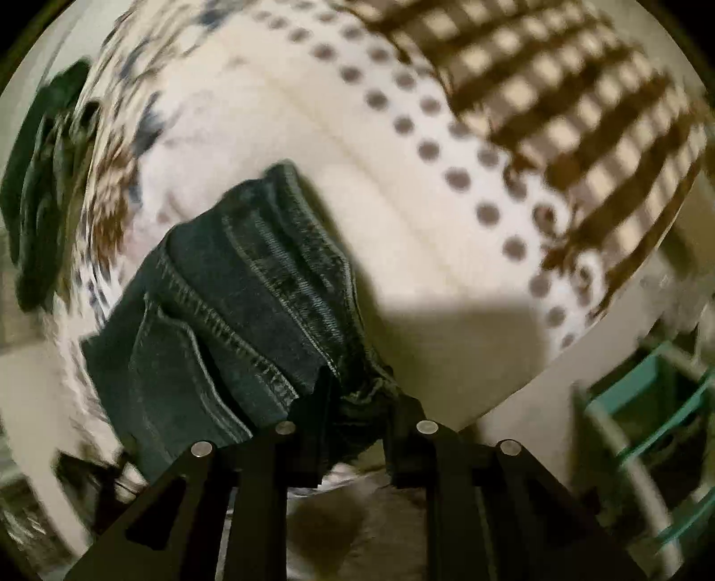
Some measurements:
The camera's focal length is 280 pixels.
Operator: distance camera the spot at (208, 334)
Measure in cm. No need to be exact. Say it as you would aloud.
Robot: Fourteen centimetres.
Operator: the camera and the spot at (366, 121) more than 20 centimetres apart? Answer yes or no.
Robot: No.
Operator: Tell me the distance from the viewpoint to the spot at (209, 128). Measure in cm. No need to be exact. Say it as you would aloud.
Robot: Fourteen centimetres.
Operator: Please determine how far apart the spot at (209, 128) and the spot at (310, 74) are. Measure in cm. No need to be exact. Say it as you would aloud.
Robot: Eight centimetres.
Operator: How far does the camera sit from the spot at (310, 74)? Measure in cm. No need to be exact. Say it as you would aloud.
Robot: Twelve centimetres.
